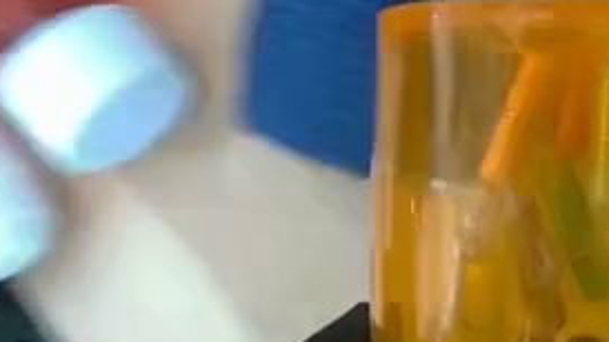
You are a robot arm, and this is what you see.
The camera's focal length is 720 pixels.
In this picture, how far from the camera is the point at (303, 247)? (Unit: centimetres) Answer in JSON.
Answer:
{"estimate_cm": 16.2}
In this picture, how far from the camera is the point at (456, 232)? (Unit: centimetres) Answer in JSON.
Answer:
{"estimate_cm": 7.4}
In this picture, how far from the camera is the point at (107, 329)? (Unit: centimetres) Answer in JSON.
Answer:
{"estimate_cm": 18.9}
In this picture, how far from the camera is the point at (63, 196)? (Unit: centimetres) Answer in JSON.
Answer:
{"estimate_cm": 18.9}
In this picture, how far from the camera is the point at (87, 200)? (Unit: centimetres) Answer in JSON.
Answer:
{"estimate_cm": 18.6}
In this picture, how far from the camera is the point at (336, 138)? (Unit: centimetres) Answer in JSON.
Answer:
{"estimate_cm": 13.1}
